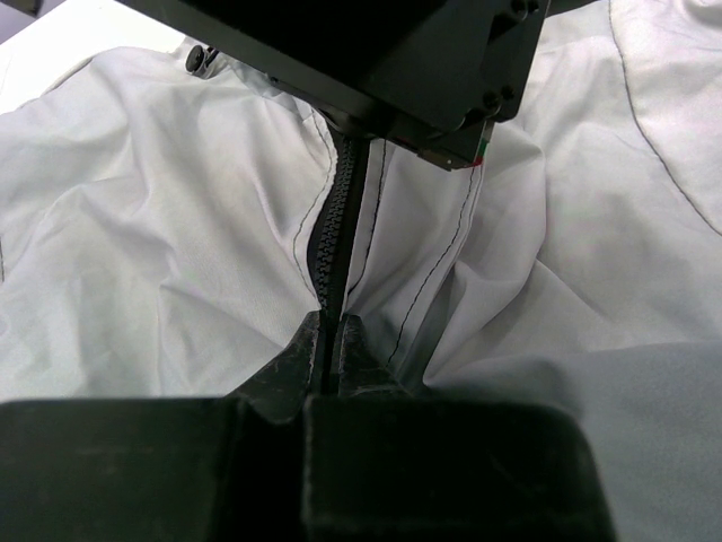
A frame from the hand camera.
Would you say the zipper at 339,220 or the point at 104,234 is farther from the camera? That's the point at 104,234.
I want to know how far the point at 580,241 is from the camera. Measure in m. Estimated at 0.18 metres.
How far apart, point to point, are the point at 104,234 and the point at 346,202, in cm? Roughly 12 centimetres.
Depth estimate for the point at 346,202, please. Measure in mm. Roughly 151 millimetres.
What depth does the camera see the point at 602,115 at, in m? 0.21 metres, roughly.
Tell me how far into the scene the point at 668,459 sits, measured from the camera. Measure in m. Maybe 0.14 metres.
